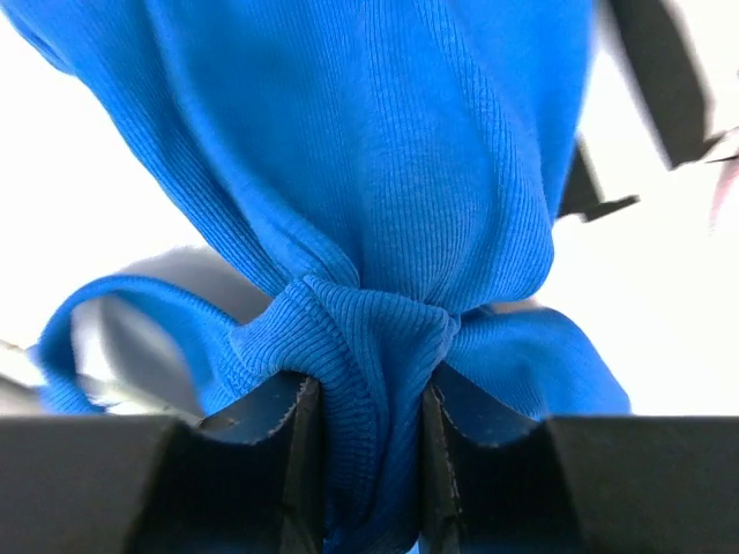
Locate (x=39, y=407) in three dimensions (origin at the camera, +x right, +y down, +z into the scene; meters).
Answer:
(-0.146, 0.055, 0.195)

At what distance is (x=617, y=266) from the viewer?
0.633ft

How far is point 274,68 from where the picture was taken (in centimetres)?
13.8

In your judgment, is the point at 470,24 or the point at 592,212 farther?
the point at 592,212

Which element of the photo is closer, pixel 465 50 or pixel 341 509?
pixel 341 509

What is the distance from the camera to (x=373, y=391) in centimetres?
10.0

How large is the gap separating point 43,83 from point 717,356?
303mm

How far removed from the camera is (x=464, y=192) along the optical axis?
0.13 meters

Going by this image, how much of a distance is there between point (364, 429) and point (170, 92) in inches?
4.37

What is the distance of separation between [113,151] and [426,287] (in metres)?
0.13

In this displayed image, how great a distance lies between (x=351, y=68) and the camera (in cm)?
13.3

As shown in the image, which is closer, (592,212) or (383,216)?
(383,216)

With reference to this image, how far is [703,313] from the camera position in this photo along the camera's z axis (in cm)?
20.0

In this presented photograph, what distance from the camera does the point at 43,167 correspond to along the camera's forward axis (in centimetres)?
17.1

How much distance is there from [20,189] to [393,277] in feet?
0.50

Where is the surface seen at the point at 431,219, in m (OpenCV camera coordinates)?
(0.016, -0.017, 0.126)

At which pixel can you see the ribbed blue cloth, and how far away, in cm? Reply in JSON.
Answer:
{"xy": [370, 173], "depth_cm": 13.1}

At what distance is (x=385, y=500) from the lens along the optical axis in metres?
0.10
